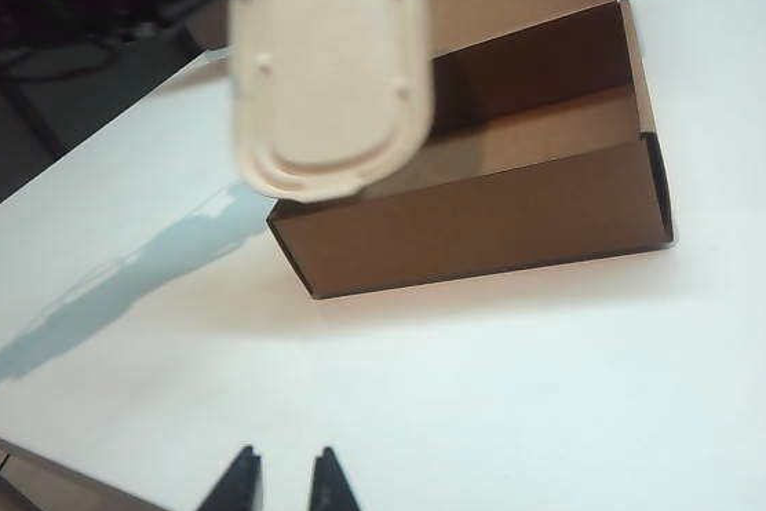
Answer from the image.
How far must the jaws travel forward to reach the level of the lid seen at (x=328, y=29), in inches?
12.2 inches.
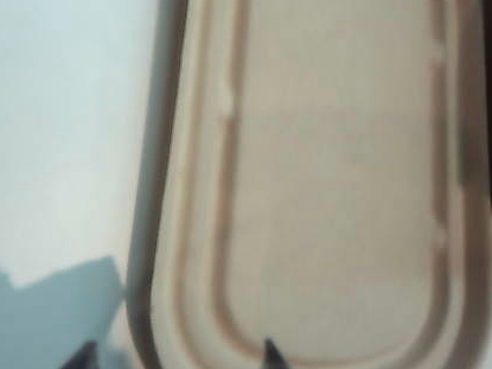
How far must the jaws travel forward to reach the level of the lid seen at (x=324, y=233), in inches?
3.0 inches.
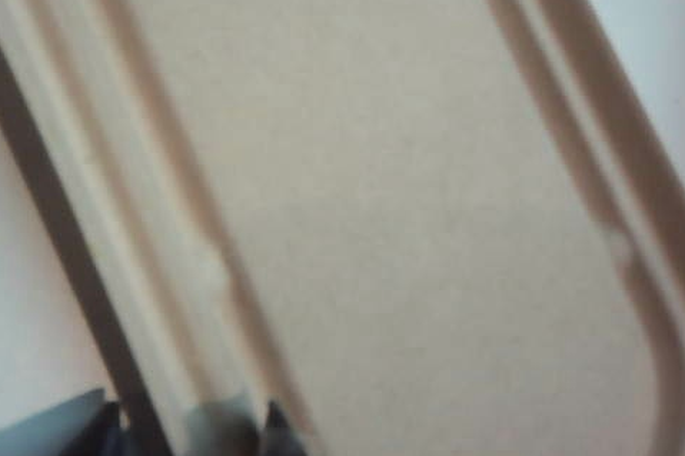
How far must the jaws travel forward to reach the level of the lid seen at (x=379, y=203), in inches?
1.6 inches.
